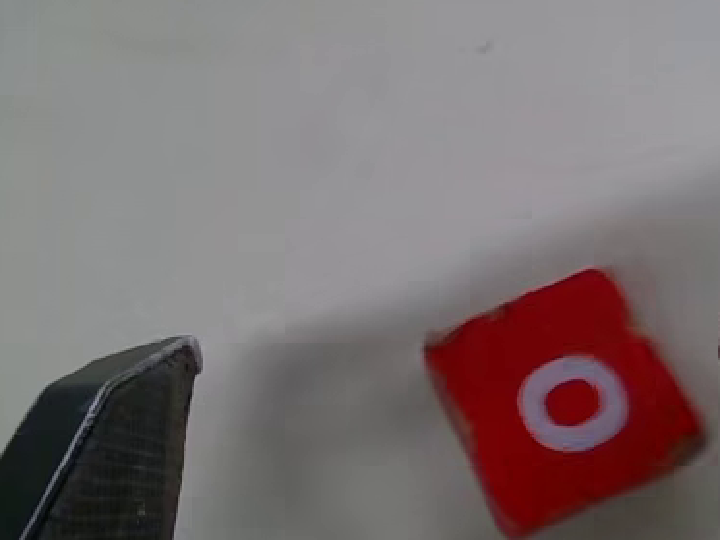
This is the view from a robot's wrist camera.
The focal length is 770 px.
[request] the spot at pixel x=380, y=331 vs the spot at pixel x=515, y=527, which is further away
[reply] the spot at pixel x=380, y=331
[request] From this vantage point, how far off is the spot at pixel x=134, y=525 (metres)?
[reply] about 0.077 m
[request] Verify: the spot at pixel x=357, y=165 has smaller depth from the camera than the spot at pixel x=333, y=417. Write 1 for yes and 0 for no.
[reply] 0
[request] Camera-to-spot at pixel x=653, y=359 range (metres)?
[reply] about 0.103 m
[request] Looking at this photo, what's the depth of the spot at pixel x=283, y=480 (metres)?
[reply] about 0.114 m
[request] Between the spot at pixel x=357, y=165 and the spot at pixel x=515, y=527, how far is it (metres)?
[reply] about 0.070 m
